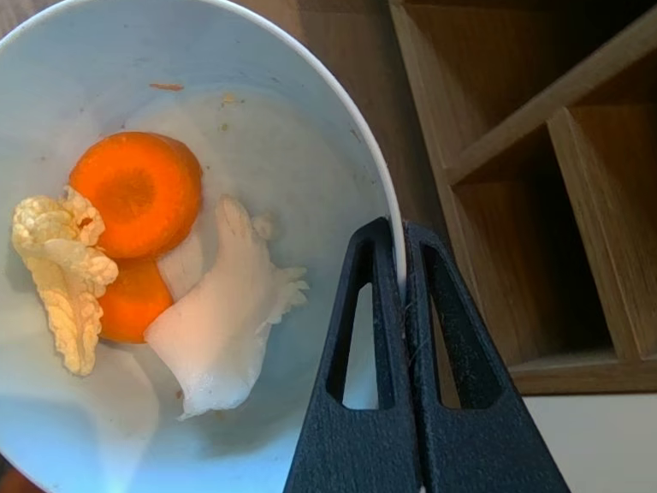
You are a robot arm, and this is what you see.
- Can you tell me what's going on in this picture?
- A black gripper is at the rim of a pale round container holding orange carrot-like pieces and some pale, leafy-looking bits, with a wooden divided organizer nearby.
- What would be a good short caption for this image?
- Gripper at the rim of a bowl of vegetable pieces
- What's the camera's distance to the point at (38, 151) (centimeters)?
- 15.2 cm
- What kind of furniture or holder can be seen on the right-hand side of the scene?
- There is a brown wooden organizer divided into compartments.
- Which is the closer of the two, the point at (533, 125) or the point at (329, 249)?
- the point at (329, 249)
